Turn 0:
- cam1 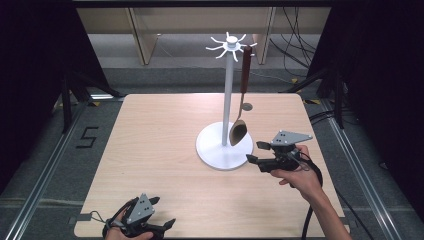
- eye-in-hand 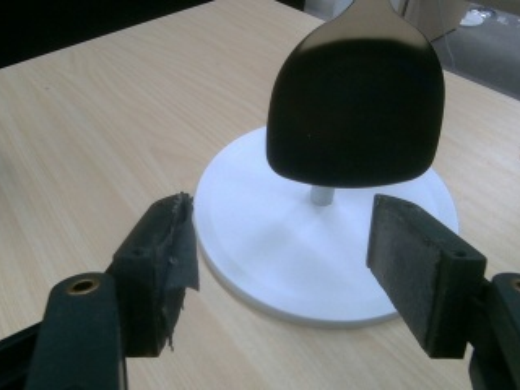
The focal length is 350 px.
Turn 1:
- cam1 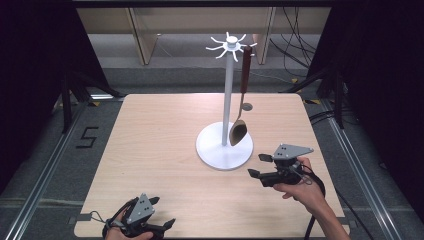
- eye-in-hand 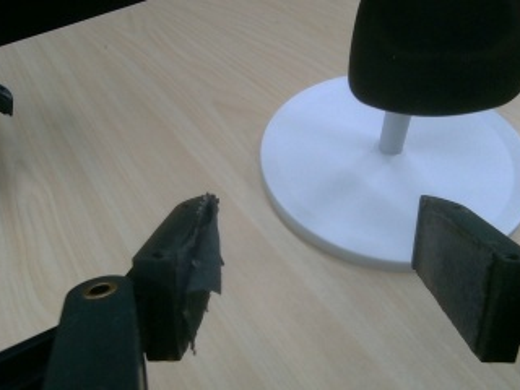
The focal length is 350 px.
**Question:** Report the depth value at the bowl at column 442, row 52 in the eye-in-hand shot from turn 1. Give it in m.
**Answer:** Roughly 0.145 meters from the viewpoint.

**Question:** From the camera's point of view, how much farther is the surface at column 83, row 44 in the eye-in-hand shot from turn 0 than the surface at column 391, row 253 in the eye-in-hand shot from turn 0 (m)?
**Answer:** That's about 0.405 meters.

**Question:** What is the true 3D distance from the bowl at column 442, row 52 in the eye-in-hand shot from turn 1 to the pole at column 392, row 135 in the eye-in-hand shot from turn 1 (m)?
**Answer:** I'd say 0.118 meters.

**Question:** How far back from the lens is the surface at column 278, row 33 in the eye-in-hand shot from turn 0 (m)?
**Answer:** I'd say 0.509 meters.

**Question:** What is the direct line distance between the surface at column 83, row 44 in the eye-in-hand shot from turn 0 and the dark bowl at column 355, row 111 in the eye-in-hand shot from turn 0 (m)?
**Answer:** Roughly 0.488 meters.

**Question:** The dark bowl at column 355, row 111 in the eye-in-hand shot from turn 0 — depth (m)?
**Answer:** Somewhere near 0.153 meters.

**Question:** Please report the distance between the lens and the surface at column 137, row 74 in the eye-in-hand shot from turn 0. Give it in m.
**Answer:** 0.439 meters, roughly.

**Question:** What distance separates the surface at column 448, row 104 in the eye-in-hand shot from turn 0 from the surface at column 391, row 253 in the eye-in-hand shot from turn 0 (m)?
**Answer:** Estimated: 0.370 meters.

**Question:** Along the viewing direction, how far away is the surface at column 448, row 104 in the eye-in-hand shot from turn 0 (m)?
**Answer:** The camera is 0.397 meters from the surface at column 448, row 104 in the eye-in-hand shot from turn 0.

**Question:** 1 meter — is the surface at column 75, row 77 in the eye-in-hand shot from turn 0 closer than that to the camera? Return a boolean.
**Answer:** True

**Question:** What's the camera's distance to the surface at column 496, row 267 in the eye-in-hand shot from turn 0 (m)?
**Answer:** It's about 0.262 meters away.

